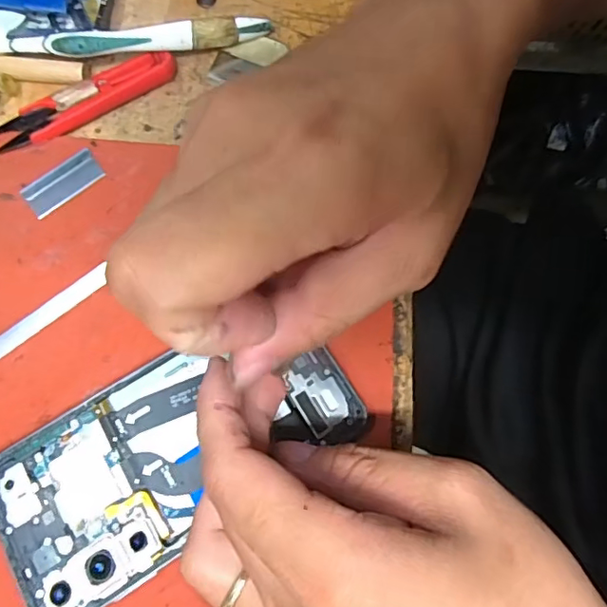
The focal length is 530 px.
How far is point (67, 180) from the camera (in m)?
0.258
